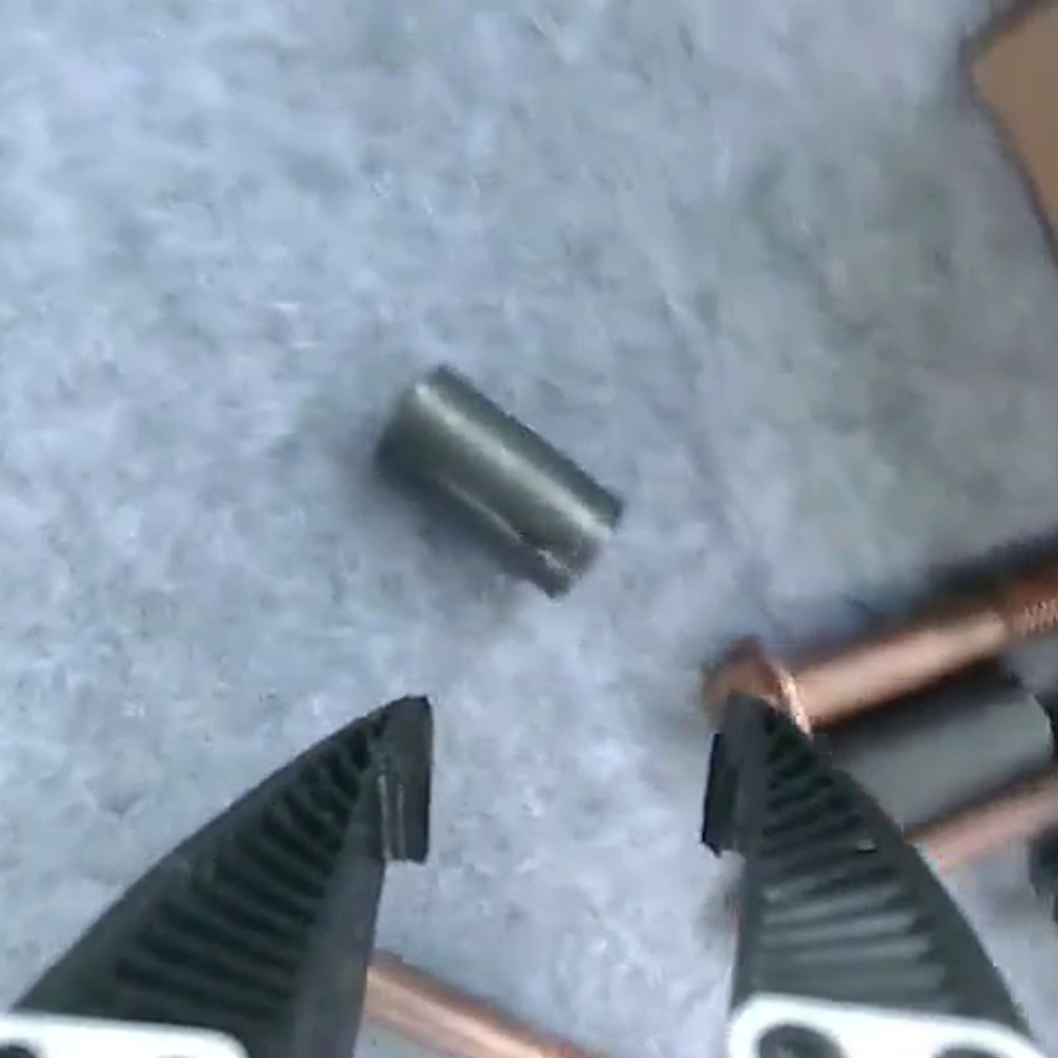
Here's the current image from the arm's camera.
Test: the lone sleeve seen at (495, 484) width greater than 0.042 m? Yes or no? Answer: No
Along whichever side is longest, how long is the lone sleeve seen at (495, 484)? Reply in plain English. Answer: Estimated 0.035 m.
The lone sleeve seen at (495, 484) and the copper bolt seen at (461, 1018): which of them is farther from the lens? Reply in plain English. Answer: The copper bolt, it's more distant.
